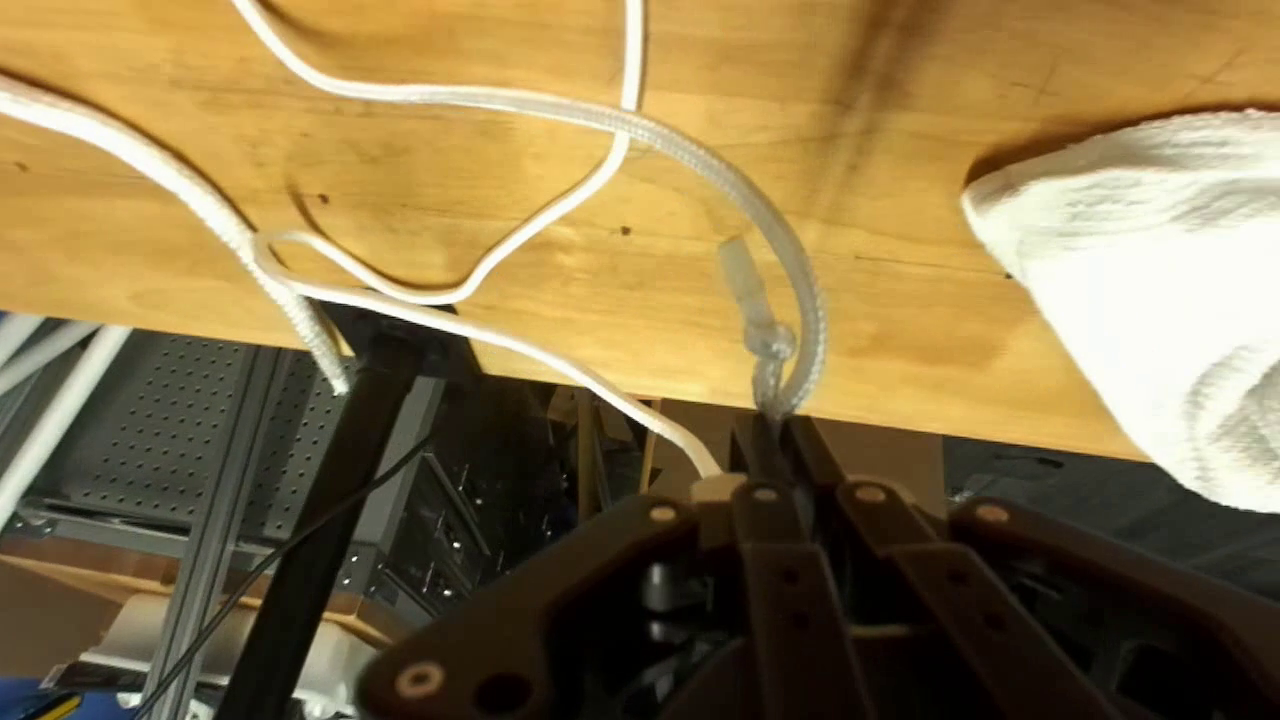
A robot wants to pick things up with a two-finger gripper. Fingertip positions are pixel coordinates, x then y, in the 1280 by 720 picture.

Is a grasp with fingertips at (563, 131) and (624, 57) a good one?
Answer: No

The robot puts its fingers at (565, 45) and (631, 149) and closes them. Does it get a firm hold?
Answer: Yes

